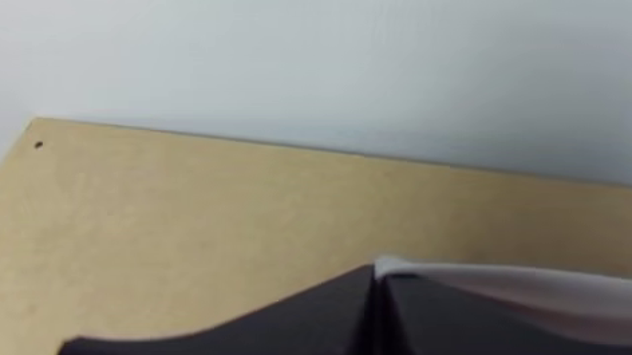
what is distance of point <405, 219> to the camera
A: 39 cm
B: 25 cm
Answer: B
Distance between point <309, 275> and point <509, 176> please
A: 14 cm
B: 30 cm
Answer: A
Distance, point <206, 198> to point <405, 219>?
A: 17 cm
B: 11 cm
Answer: B
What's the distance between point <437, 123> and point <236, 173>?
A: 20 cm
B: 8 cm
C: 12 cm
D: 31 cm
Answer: C
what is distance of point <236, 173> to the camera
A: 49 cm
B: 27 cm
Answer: B
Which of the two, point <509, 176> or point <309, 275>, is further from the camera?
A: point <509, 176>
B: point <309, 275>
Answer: A
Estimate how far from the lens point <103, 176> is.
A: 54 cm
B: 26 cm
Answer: B
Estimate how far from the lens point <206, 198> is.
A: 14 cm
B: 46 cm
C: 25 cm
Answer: C
